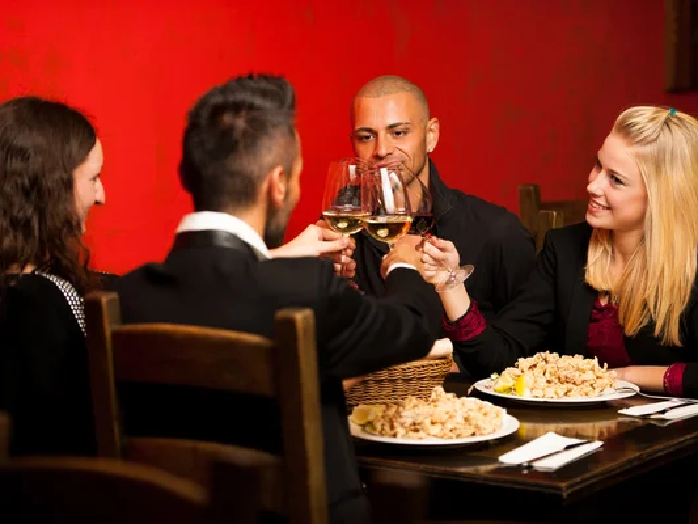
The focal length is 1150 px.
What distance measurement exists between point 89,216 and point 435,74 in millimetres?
1833

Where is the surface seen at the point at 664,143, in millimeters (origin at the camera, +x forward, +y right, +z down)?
(2700, 747, -280)

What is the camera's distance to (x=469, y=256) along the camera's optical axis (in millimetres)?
3295

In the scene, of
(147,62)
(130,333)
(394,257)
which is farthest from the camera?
(147,62)

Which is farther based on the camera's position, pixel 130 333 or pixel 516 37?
pixel 516 37

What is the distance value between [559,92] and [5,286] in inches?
135

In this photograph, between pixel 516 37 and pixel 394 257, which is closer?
pixel 394 257

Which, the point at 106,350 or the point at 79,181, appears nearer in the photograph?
the point at 106,350

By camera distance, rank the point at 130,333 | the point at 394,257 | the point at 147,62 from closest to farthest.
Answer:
the point at 130,333 < the point at 394,257 < the point at 147,62

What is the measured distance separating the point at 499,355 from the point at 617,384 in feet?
1.15

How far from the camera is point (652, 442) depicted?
202 cm

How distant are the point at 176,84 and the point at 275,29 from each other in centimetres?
50

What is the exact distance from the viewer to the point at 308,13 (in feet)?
13.8

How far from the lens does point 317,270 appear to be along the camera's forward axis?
1.70 meters

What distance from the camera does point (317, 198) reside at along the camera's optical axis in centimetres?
432

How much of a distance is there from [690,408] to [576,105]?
9.73 ft

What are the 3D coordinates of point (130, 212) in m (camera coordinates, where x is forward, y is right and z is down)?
(3.66, -0.70, -0.16)

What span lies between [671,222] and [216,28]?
1.82 meters

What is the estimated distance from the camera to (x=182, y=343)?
5.23 feet

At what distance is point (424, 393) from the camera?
2.14 meters

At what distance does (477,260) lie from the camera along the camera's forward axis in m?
3.30

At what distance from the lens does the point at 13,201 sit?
2197 millimetres

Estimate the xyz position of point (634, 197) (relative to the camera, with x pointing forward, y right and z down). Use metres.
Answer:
(2.70, 0.67, -0.15)
